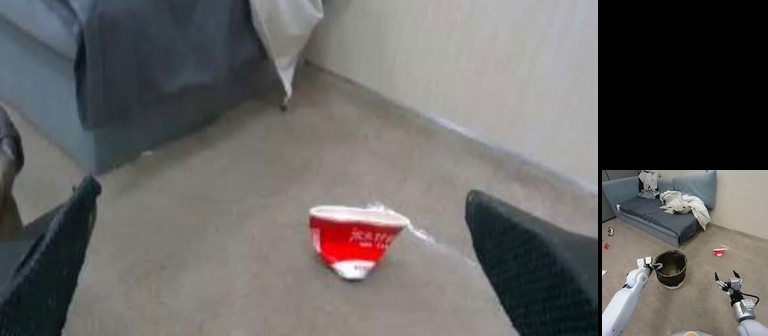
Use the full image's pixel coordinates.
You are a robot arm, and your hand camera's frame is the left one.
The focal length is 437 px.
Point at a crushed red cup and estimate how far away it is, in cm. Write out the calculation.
Location: (354, 238)
Endpoints: (313, 242), (392, 242)
Apparent size = 392 - 313 = 79 px
Physical size ~ 13.1 cm
Distance = focal length * physical size / apparent size = 437 * 13.1 / 79 = 72.5 cm
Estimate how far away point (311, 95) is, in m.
1.185
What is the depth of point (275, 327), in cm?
62.7
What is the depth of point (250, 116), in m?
1.064
